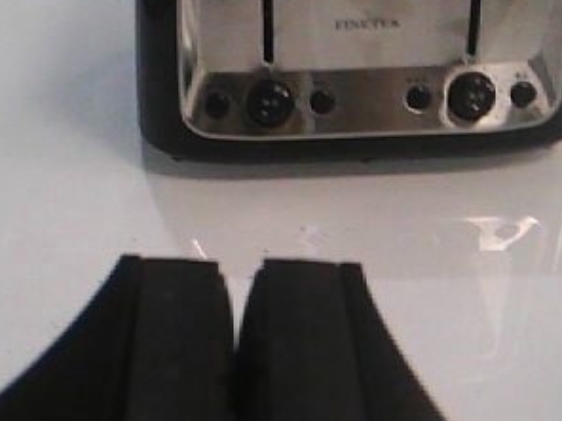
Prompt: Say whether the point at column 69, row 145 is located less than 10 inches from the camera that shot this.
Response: no

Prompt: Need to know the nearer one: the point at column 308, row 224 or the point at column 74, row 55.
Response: Looks like the point at column 308, row 224.

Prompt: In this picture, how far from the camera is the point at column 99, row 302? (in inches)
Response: I'd say 4.1 inches.

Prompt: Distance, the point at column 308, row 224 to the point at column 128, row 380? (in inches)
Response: approx 16.4 inches

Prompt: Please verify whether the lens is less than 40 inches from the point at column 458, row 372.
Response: yes

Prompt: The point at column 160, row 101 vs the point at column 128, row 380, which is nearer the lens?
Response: The nearer one is the point at column 128, row 380.

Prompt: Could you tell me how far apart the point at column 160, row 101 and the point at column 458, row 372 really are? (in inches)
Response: Looks like 9.0 inches.

